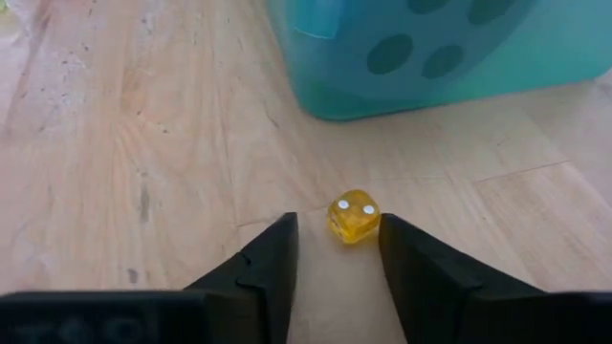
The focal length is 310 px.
Can I get the width of the tiny yellow die in mm?
Answer: Around 19 millimetres
